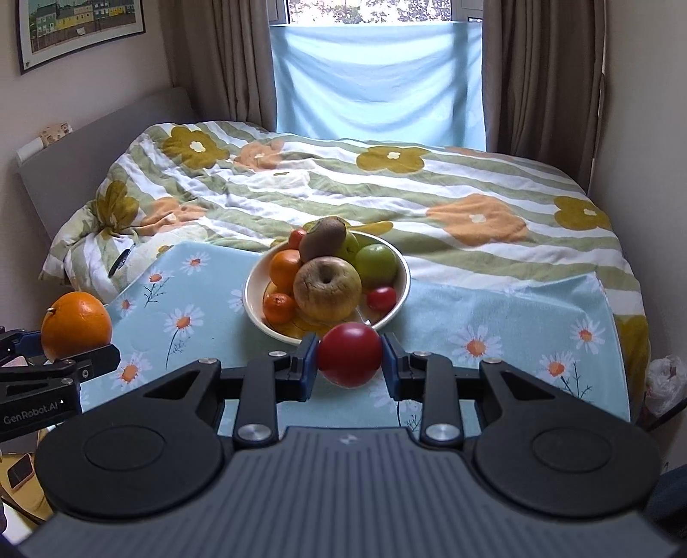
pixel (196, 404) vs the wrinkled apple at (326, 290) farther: the wrinkled apple at (326, 290)
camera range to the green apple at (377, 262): 15 in
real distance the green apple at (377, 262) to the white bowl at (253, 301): 6 in
